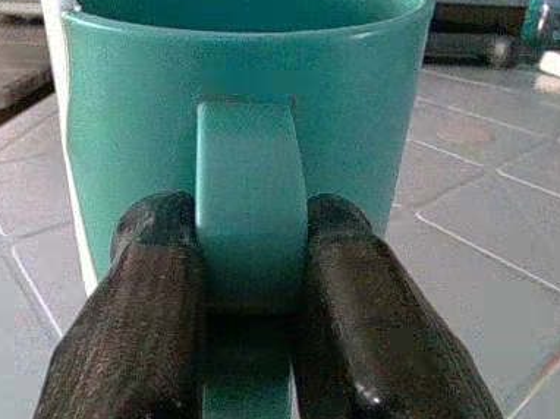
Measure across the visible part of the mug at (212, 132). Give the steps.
Actual size ~ 7.3 cm
Endpoints: (61, 115), (398, 154)
Size in the image = sqrt((398 - 61)**2 + (154 - 115)**2) = 339 px
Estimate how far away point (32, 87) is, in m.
0.643
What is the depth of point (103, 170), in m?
0.118
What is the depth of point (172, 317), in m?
0.066
